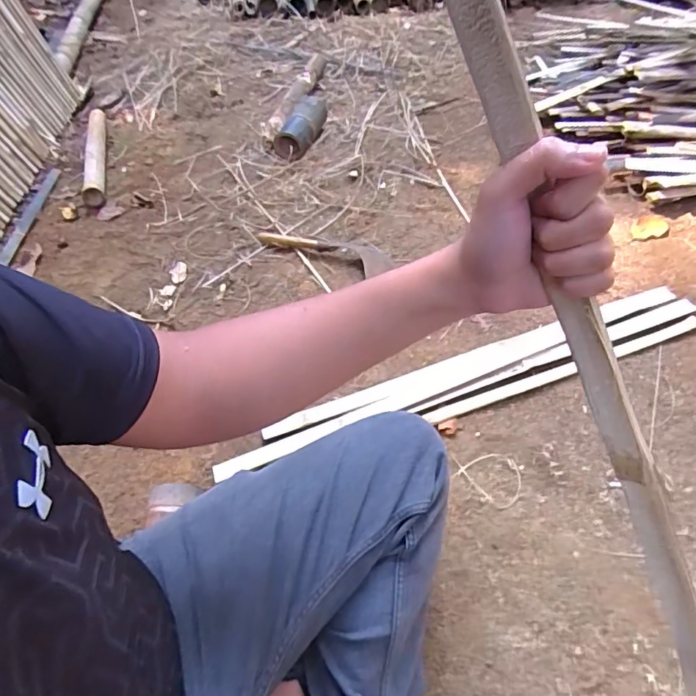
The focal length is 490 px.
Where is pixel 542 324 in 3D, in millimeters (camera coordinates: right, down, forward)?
(414, -51, 1051)

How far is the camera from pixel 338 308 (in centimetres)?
37.3

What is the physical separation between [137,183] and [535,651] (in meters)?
1.583

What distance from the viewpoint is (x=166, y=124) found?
1835 millimetres

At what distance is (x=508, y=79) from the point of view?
279 millimetres

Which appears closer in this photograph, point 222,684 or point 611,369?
point 611,369

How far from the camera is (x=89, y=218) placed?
4.691 feet

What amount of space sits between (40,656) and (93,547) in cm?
7.3

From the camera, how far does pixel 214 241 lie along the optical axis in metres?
1.306

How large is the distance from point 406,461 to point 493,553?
0.292 metres

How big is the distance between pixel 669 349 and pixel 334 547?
81.0 cm

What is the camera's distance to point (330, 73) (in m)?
1.921

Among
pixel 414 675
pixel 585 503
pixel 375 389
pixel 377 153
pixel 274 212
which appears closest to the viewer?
pixel 414 675

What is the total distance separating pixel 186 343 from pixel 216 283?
83.3 centimetres

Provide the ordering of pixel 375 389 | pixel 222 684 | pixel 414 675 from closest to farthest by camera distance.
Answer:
pixel 222 684
pixel 414 675
pixel 375 389

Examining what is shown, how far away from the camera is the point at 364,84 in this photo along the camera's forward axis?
6.147 feet

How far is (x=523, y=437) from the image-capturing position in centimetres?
87.4

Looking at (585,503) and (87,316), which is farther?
(585,503)

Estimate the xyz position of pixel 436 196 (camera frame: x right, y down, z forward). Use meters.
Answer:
(0.248, -0.424, 1.383)

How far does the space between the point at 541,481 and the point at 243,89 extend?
1.892 meters

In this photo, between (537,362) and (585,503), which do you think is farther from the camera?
(537,362)

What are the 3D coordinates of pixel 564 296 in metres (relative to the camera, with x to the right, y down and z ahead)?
(0.138, -0.033, 0.315)

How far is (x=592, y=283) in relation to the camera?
29.9cm
